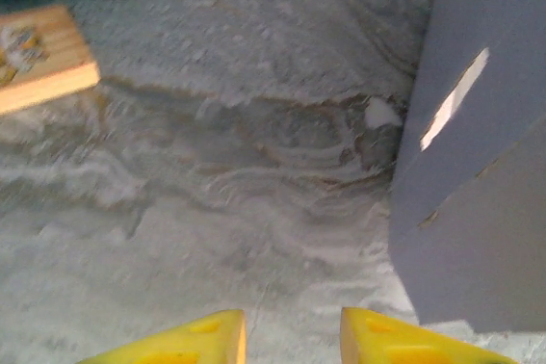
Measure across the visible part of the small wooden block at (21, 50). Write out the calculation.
Real size: about 3.3 cm
Edge pixels: (10, 15), (38, 103)
Apparent size = sqrt((38 - 10)^2 + (103 - 15)^2) = 92 px
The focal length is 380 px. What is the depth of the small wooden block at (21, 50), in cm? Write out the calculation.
Distance from the camera = focal length * real size / apparent size = 380 * 3.3 / 92 = 13.6 cm
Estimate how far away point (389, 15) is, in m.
0.220
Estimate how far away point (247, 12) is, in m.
0.190
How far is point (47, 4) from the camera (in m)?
0.158
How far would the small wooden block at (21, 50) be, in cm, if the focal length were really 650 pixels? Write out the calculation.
Distance from the camera = focal length * real size / apparent size = 650 * 3.3 / 92 = 23.3 cm
